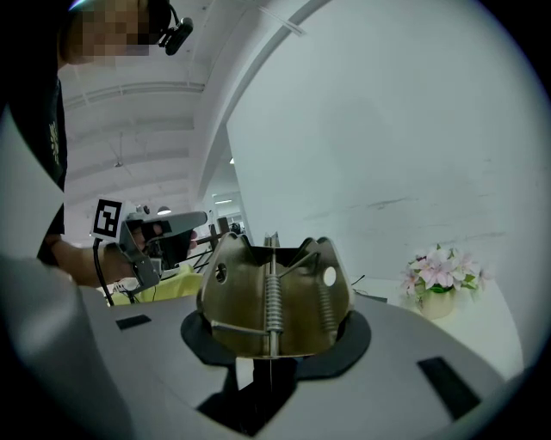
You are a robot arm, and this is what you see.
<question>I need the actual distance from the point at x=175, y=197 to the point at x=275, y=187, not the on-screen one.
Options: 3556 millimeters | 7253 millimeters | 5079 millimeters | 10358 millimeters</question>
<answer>7253 millimeters</answer>
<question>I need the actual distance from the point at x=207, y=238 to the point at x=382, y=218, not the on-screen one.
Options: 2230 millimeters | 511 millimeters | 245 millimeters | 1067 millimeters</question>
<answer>2230 millimeters</answer>
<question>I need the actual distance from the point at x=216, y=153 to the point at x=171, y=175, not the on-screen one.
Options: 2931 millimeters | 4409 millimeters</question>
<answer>4409 millimeters</answer>
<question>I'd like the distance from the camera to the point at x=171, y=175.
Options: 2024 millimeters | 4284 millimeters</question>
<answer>4284 millimeters</answer>
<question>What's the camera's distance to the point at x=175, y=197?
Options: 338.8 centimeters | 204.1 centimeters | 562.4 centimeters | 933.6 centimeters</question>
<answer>562.4 centimeters</answer>
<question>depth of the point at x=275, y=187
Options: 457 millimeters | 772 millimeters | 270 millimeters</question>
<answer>772 millimeters</answer>
